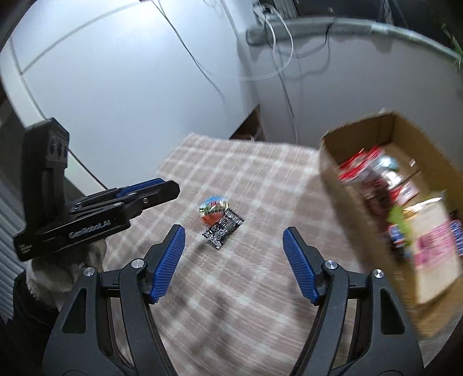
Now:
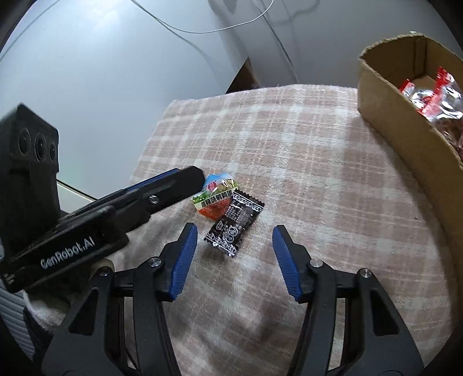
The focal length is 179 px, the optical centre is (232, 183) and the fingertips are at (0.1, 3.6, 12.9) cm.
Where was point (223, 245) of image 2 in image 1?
[213, 240]
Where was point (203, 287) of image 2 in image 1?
[194, 267]
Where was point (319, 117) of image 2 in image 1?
[292, 172]
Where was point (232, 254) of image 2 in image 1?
[218, 247]
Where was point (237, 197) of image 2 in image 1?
[227, 213]
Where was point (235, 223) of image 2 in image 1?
[224, 228]
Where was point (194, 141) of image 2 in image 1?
[204, 171]
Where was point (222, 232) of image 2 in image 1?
[214, 232]
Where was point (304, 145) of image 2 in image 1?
[277, 188]
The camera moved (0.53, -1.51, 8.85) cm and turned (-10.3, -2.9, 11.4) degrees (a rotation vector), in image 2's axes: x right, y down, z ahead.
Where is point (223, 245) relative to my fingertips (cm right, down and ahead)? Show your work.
Match in image 1: (213, 240)
Lens distortion: small
With the camera's turn undone = (213, 240) rotated by (10.3, 2.9, -11.4) degrees = (231, 208)
Shift in y = 208 - 245 = -37 px
Pixels from centre = 208 - 183 = 25 px
Depth = (focal length × move down - pixels from centre × move ahead) / shift = (179 × (-1.51) - 25 × 8.85) / (-37) = (-270.29 - 221.25) / (-37) = -491.54 / (-37) = 13.3 cm
Right of the camera ≈ -0.7 cm
Down from the camera ≈ 4.9 cm
From the fingertips = (right, down, depth) - fingertips = (-0.7, 4.9, 13.3) - (0.1, 3.6, 12.9) = (-0.8, 1.3, 0.4) cm
Between the fingers? maybe
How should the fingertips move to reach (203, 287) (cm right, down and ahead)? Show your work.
Match in image 1: (194, 267)
Lens distortion: large, but it has little effect on this depth
With the camera's turn undone = (194, 267) rotated by (10.3, 2.9, -11.4) degrees = (219, 235)
Shift in y = 235 - 287 = -52 px
Pixels from centre = 235 - 183 = 52 px
Depth = (focal length × move down - pixels from centre × move ahead) / shift = (179 × (-1.51) - 52 × 8.85) / (-52) = (-270.29 - 460.2) / (-52) = -730.49 / (-52) = 14.0 cm
Right of the camera ≈ -2.6 cm
Down from the camera ≈ 9.4 cm
From the fingertips = (right, down, depth) - fingertips = (-2.6, 9.4, 14.0) - (0.1, 3.6, 12.9) = (-2.7, 5.8, 1.1) cm
Between the fingers? no
